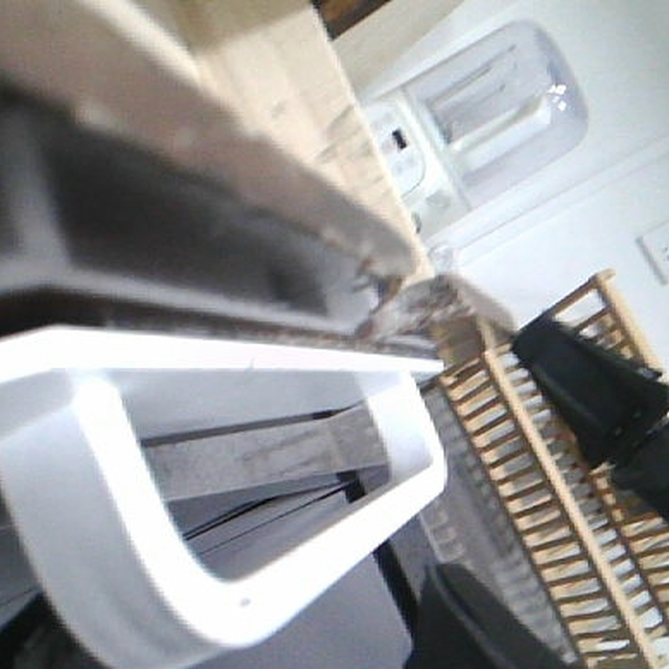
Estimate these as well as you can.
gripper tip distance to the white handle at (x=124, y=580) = 3.6 centimeters
